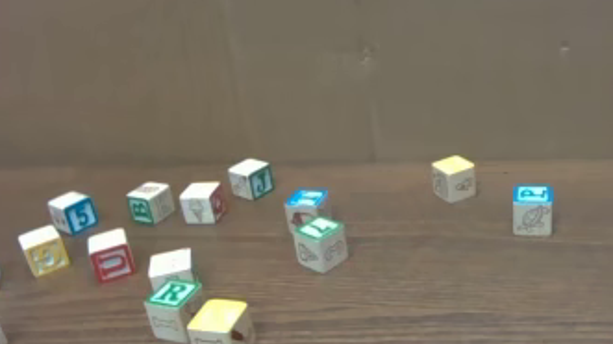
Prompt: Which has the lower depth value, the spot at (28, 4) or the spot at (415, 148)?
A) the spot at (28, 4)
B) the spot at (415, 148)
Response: B

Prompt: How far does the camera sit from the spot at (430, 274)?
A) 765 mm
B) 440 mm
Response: B

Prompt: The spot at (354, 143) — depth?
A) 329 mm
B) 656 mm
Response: B

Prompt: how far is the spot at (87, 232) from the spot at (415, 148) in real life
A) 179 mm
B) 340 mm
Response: B

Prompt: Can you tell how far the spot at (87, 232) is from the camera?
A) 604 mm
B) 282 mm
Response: A

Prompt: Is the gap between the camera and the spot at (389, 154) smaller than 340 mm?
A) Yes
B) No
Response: B

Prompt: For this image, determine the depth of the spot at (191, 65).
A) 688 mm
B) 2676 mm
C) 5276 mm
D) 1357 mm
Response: A

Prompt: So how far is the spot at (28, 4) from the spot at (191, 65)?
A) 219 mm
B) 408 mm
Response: A

